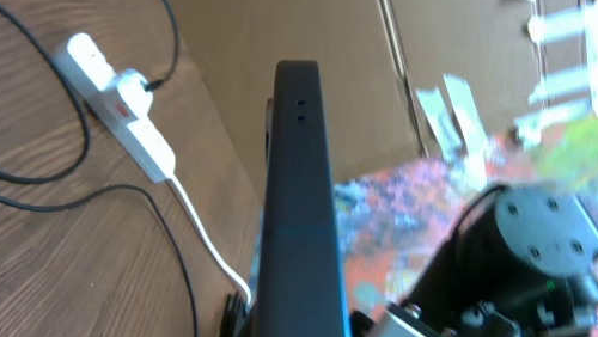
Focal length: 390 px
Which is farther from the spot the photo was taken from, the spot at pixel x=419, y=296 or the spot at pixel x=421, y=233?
the spot at pixel x=421, y=233
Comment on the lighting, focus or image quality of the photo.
The photo is soft and blurry, especially in the background, and is brighter on the right than on the left.
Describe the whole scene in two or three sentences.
A long black bar, apparently part of the gripper or robot, runs up the middle of a tilted view. To the left is a brown wood-grain surface with a white power strip and dark cables, and to the right are a brown cardboard-like surface with pale strips, a blurry multicoloured area and a black cylindrical part with metal screws or holes.
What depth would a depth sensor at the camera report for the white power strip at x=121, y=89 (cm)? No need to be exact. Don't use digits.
forty-five centimetres
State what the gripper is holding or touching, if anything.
No object can be seen held or touched by the gripper.
